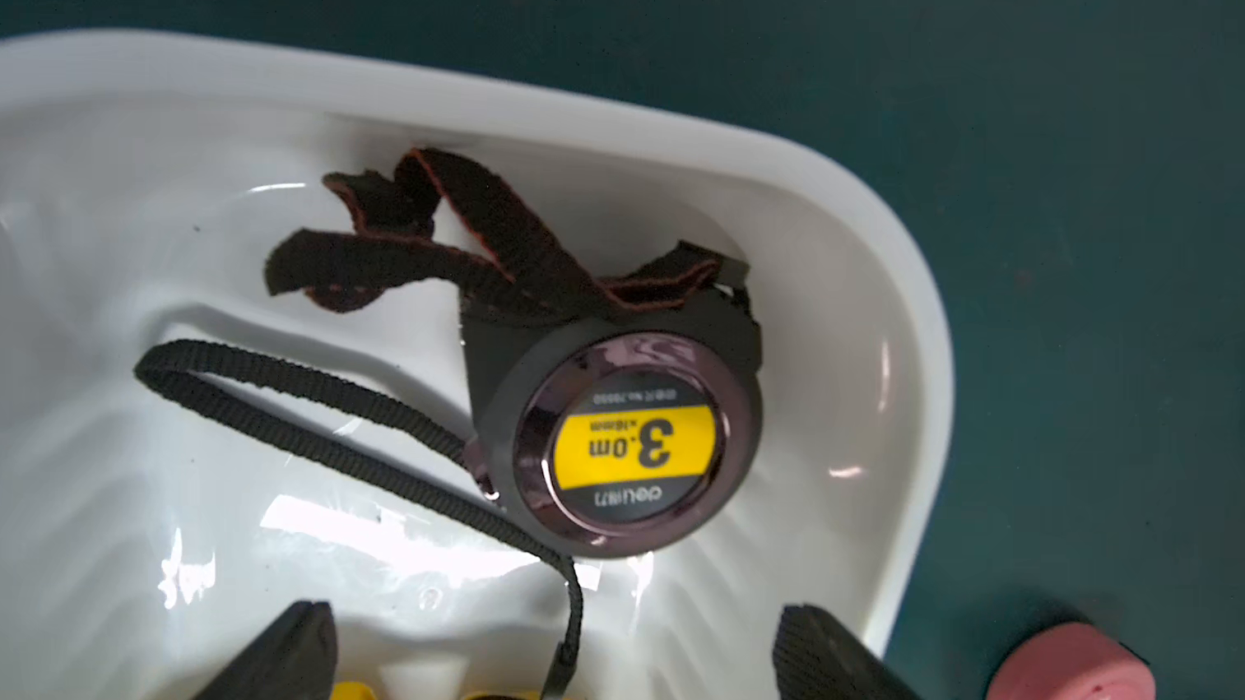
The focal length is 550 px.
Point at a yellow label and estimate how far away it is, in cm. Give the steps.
Location: (634, 446)
Opposite edges: (553, 454), (715, 436)
Span in pixels = √((715 − 553)² + (454 − 436)²) = 163 px
Real span ≈ 3.4 cm
Distance = focal length × real span ÷ span in pixels = 550 × 3.4 ÷ 163 = 11.5 cm
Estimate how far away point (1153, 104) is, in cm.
15.6
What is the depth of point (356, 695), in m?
0.145
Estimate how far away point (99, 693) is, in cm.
12.7
